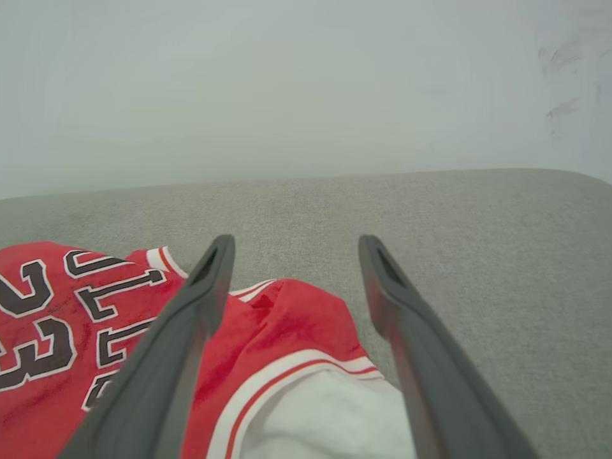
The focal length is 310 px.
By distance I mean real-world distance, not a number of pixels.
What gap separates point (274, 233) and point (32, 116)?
64.0cm

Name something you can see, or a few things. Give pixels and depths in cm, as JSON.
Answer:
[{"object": "pale wall", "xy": [293, 95], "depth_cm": 53.9}, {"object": "garment", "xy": [293, 319], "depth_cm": 19.2}, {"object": "sleeve", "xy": [331, 414], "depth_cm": 15.5}]

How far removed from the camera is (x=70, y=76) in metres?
0.545

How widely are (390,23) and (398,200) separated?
0.976 feet

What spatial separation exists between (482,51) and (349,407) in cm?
55.0

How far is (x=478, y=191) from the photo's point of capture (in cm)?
37.4

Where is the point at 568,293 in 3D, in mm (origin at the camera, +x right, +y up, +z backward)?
(207, -51, -247)

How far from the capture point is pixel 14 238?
14.97 inches

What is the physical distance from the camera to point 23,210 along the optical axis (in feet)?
1.507

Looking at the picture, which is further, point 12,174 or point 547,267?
point 12,174

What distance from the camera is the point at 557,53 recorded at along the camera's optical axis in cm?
47.2

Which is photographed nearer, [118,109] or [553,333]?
[553,333]

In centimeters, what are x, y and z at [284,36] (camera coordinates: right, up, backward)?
(-3.5, 30.9, -48.6)

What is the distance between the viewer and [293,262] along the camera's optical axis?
0.961 feet

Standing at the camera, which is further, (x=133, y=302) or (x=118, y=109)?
(x=118, y=109)

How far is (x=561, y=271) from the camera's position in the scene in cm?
26.6

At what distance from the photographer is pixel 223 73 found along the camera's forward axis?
525 millimetres

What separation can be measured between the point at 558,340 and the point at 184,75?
0.609 m
